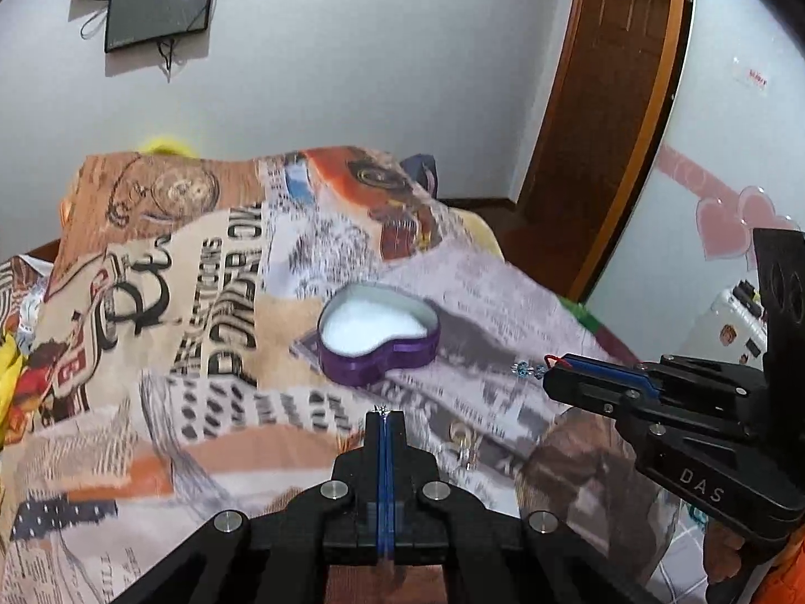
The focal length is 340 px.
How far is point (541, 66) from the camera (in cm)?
145.9
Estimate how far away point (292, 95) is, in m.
1.11
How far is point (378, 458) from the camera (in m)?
0.10
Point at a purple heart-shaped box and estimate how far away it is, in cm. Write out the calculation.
Pixel: (396, 352)
Edge pixels: (318, 334), (439, 334)
Apparent size = 439 - 318 = 121 px
Real size ≈ 9.7 cm
Distance from the camera = focal length * real size / apparent size = 340 * 9.7 / 121 = 27.3 cm
